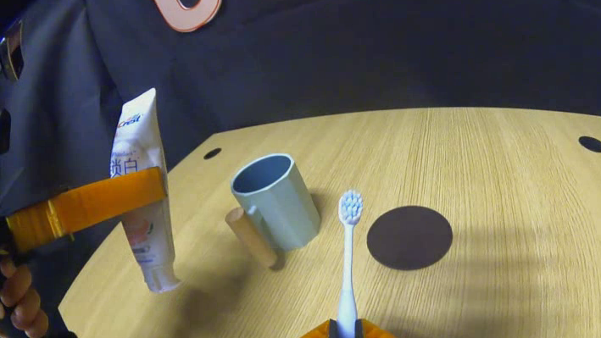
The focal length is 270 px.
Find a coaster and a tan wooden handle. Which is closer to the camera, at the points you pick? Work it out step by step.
Coaster: at (409, 237), depth ≈ 27.1 cm
Tan wooden handle: at (250, 236), depth ≈ 22.6 cm
Comparison: 22.6 < 27.1
Closer to the camera: tan wooden handle
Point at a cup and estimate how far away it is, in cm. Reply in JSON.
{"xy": [275, 201], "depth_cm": 25.3}
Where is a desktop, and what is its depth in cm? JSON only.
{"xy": [559, 252], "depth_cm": 20.1}
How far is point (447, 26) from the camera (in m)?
0.337
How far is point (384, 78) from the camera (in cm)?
48.1
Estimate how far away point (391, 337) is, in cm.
12.2
